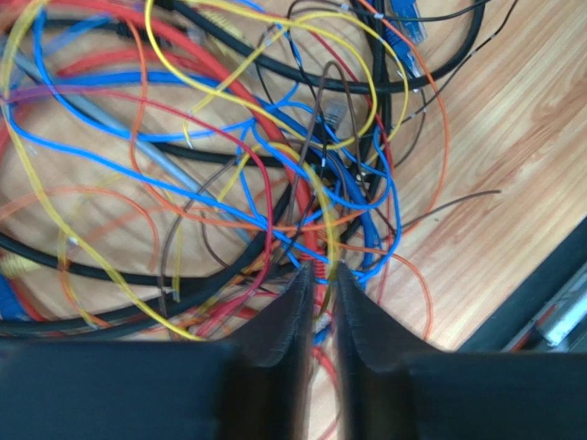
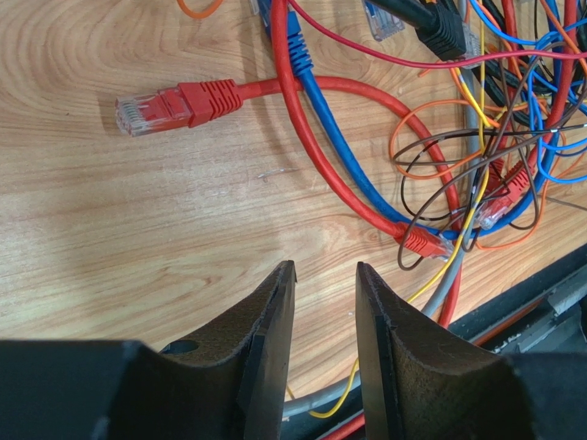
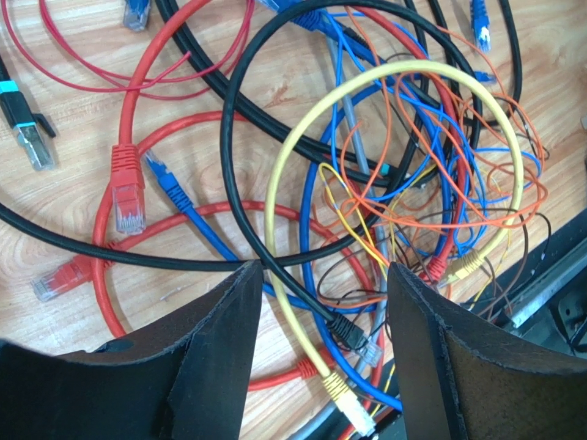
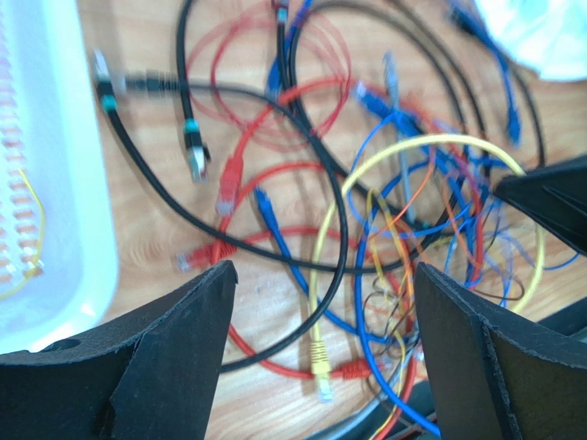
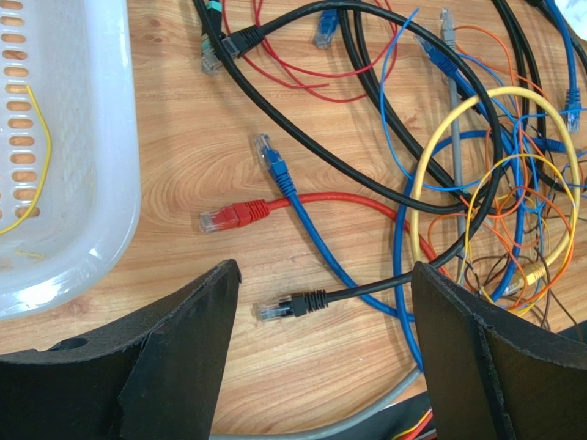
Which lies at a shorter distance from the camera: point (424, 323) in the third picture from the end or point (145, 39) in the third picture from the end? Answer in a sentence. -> The closer one is point (424, 323) in the third picture from the end.
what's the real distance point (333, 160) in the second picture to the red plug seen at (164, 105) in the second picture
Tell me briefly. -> Looks like 81 mm.
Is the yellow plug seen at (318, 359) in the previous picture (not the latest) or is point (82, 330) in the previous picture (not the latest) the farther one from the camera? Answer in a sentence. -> The yellow plug seen at (318, 359) in the previous picture (not the latest) is deeper.
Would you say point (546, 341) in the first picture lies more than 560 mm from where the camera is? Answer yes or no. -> No
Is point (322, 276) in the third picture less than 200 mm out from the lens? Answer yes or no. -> No
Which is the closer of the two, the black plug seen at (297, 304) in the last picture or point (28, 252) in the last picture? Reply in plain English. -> Point (28, 252) in the last picture, by the look of it.
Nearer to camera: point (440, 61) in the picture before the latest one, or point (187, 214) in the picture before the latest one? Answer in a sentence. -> Point (187, 214) in the picture before the latest one sits closer.
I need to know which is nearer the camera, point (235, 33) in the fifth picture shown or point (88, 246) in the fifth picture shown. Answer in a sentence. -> It's point (88, 246) in the fifth picture shown.
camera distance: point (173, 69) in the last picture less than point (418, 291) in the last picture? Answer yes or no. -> No
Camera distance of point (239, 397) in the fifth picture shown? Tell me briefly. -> Roughly 239 mm from the viewpoint.
